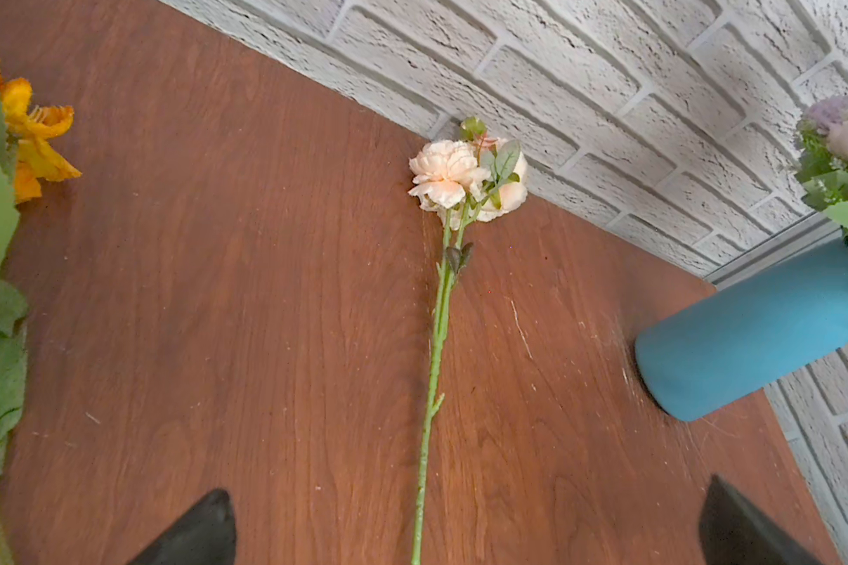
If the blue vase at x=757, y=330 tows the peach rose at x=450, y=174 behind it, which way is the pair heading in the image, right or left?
Right
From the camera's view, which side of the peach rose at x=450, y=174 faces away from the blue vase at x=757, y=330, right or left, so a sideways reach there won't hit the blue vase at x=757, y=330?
Left
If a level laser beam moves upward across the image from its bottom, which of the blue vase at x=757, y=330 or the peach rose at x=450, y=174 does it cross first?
The blue vase
